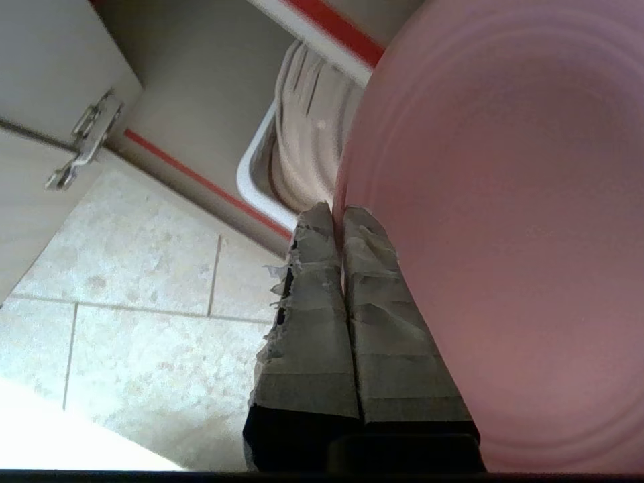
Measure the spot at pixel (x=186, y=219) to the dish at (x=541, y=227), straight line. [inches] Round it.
Around 19 in.
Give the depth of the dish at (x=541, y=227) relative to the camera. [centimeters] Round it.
Around 19 cm.
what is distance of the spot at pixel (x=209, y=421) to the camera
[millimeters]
Around 637 mm.
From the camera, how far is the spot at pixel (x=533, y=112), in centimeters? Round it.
Around 18 cm.
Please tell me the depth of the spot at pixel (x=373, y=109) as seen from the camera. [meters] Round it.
Around 0.15 m.
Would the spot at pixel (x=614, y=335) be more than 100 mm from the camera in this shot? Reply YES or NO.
YES.
